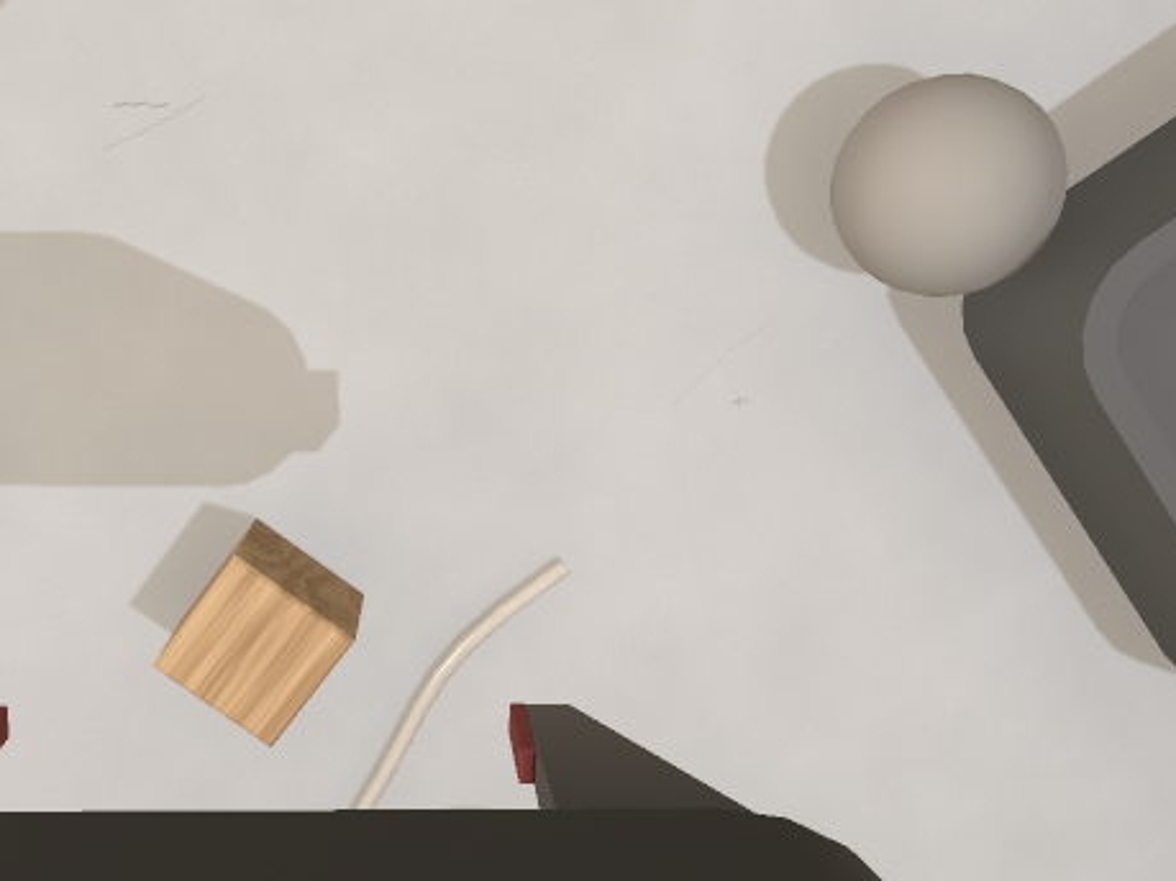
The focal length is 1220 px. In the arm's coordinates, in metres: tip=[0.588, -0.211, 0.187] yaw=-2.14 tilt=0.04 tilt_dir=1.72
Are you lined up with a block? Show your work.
Block: at (262, 633)
Where the gripper would land: (333, 503)
Gap right in the image ≈ -0.012 m
Gap up in the image ≈ -0.018 m
Image right, in the arm's axes = (cos(yaw), sin(yaw)) = (cos(-2.14), sin(-2.14)) = (-0.539, -0.842)
Image up, in the arm's axes = (-sin(yaw), cos(yaw)) = (0.842, -0.539)
Move = gap right · image right + gap up · image up = -0.012 · (-0.539, -0.842) + (-0.018) · (0.842, -0.539) = (-0.009, 0.020) m
Target = tip + move = (0.588, -0.211) + (-0.009, 0.020) = (0.579, -0.191) m
Length of the move = √((-0.009)² + 0.020²) = 0.022 m
Lined up (within 0.02 m)? 0.022 ≥ 0.02, so no
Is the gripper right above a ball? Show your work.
Ball: at (949, 185)
Where the gripper would land: (333, 503)
Gap right in the image ≈ 0.109 m
Gap up in the image ≈ 0.066 m
Image right, in the arm's axes = (cos(yaw), sin(yaw)) = (cos(-2.14), sin(-2.14)) = (-0.539, -0.842)
Image up, in the arm's axes = (-sin(yaw), cos(yaw)) = (0.842, -0.539)
Move = gap right · image right + gap up · image up = 0.109 · (-0.539, -0.842) + 0.066 · (0.842, -0.539) = (-0.003, -0.127) m
Target = tip + move = (0.588, -0.211) + (-0.003, -0.127) = (0.585, -0.338) m
Length of the move = √((-0.003)² + (-0.127)²) = 0.127 m
Lined up (within 0.02 m)? 0.127 ≥ 0.02, so no
